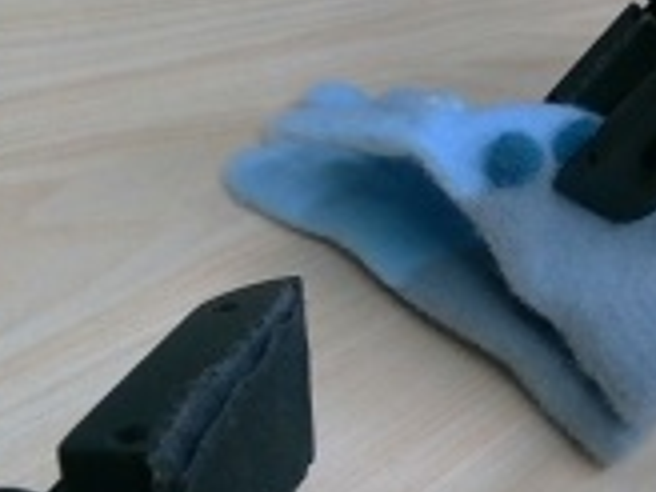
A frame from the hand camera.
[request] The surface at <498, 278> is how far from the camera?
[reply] Somewhere near 20.3 centimeters.
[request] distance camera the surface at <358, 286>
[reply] I'd say 21.6 centimeters.
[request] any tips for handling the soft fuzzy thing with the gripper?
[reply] pinch it gently by an edge
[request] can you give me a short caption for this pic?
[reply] robot grippers by a fuzzy blue item
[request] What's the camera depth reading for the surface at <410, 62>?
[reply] Around 29.3 centimeters.
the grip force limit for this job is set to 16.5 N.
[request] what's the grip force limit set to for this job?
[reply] it's set to 16.5 N.
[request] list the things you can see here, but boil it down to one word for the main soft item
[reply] cloth
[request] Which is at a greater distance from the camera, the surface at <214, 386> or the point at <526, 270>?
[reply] The point at <526, 270>, it's more distant.
